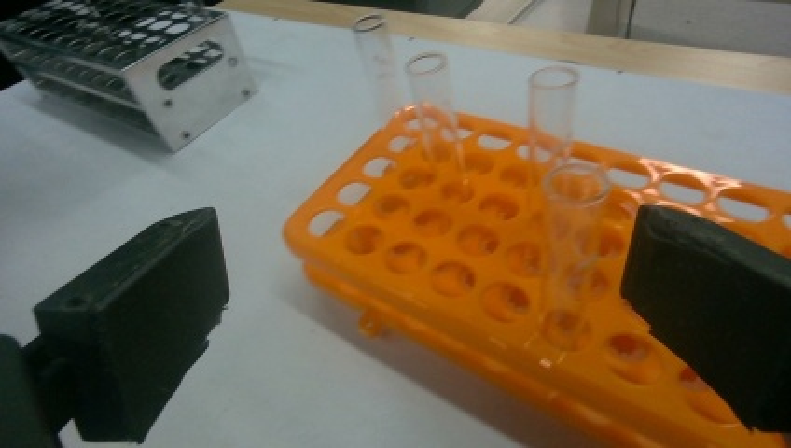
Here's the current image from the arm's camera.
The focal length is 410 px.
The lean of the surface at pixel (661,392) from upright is 87 deg.
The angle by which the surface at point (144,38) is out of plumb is 89 deg.
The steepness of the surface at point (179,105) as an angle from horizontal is 89 deg.
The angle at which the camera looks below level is 48 deg.
